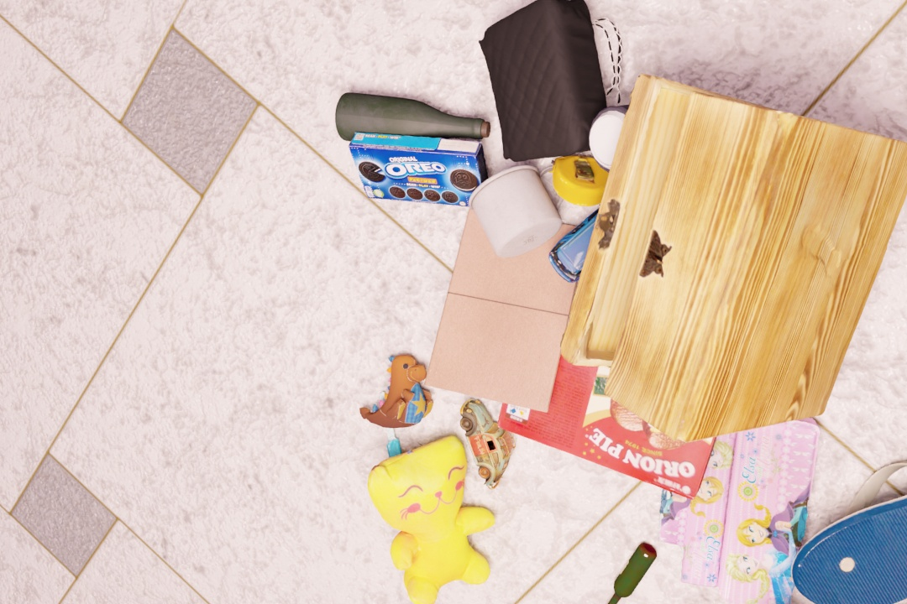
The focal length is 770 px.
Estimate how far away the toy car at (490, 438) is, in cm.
92.9
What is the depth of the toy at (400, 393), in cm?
95.5
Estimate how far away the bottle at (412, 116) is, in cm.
86.6
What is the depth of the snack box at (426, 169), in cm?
86.6
